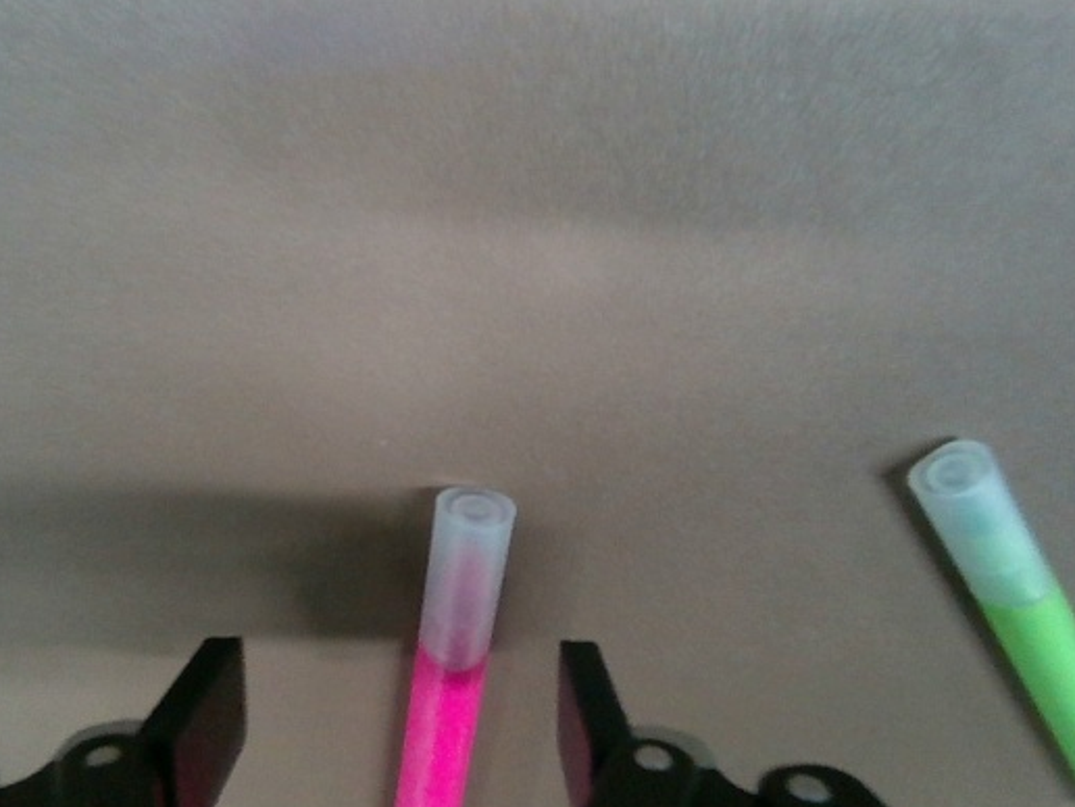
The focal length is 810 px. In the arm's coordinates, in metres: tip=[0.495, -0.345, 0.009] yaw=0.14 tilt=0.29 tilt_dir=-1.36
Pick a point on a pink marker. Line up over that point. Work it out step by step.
Pink marker: at (440, 774)
Going straight down, the gripper lands at: (401, 670)
Error right in the image ≈ 0.009 m
Error up in the image ≈ -0.024 m
Image right, in the arm's axes = (cos(yaw), sin(yaw)) = (cos(0.14), sin(0.14)) = (0.990, 0.140)
Image up, in the arm's axes = (-sin(yaw), cos(yaw)) = (-0.140, 0.990)
Move = error right × image right + error up × image up = 0.009 × (0.990, 0.140) + (-0.024) × (-0.140, 0.990) = (0.012, -0.022) m
Goal = tip + move = (0.495, -0.345) + (0.012, -0.022) = (0.507, -0.367) m
Distance to move = √(0.012² + (-0.022)²) = 0.025 m
Already lined up (within 0.02 m)? 0.025 ≥ 0.02, so no
